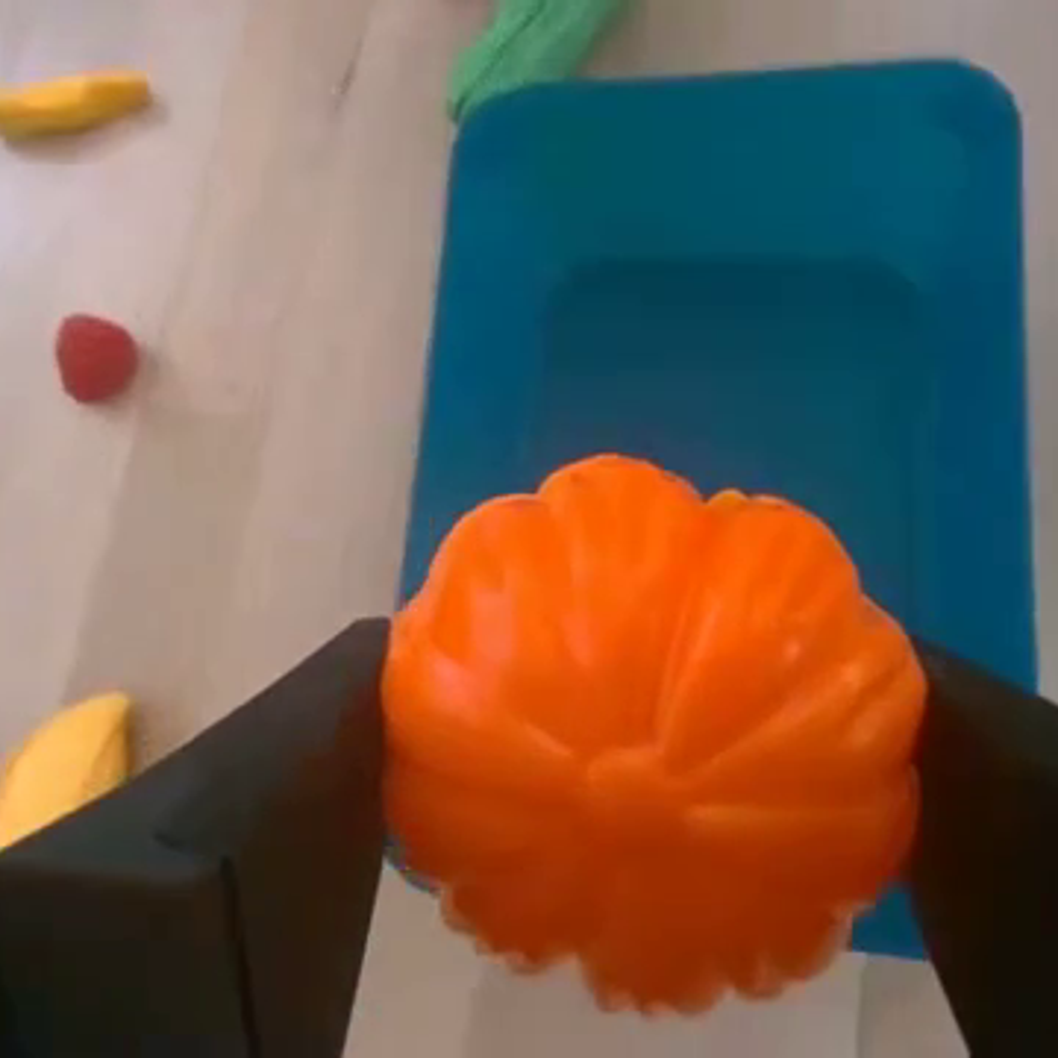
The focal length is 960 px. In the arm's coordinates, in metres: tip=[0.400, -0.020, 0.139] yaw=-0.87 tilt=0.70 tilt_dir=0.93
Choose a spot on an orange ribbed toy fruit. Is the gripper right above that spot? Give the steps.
Orange ribbed toy fruit: at (648, 739)
Going straight down, the gripper lands at: (610, 690)
Offset right in the image ~ 0.006 m
Offset up in the image ~ -0.008 m
Image right, in the arm's axes = (cos(yaw), sin(yaw)) = (cos(-0.87), sin(-0.87)) = (0.645, -0.764)
Image up, in the arm's axes = (-sin(yaw), cos(yaw)) = (0.764, 0.645)
Move = offset right * image right + offset up * image up = 0.006 * (0.645, -0.764) + (-0.008) * (0.764, 0.645) = (-0.002, -0.010) m
Target = tip + move = (0.400, -0.020) + (-0.002, -0.010) = (0.398, -0.030) m
Length of the move = sqrt((-0.002)**2 + (-0.010)**2) = 0.010 m
Lined up (within 0.02 m)? 0.010 < 0.02, so yes
